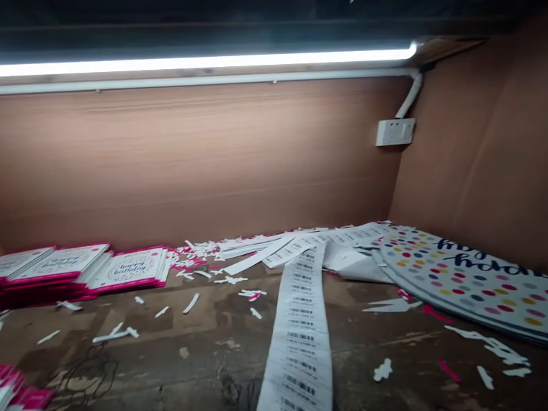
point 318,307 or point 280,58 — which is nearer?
point 318,307

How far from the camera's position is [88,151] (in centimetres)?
51.4

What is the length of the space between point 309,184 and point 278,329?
0.527 metres

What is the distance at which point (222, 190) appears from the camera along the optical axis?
0.657 meters

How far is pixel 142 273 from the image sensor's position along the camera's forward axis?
0.493 meters

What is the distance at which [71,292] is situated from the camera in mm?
405

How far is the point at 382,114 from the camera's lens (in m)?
0.712

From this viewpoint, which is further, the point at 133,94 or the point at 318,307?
the point at 133,94

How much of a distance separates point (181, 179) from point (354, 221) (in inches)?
24.18

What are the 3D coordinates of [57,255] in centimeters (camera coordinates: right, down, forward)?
(-55.8, 17.2, 49.0)

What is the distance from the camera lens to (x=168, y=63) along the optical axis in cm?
44.2

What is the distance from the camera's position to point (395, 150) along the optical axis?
786mm

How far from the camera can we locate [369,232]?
77.3 cm

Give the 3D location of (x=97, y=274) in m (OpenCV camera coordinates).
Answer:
(-0.438, 0.229, 0.488)

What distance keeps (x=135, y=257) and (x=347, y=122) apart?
2.544 ft

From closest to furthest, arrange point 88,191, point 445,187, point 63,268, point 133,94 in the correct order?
point 63,268
point 133,94
point 88,191
point 445,187

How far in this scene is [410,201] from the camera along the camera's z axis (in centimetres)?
80.1

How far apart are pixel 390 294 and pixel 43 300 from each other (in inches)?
27.98

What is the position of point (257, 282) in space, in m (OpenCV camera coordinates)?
(-0.040, 0.228, 0.501)

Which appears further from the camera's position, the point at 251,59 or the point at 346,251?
the point at 346,251

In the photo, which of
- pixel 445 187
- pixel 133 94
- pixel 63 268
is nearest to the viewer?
pixel 63 268

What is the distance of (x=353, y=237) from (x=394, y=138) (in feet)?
1.290

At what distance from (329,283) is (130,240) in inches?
21.71
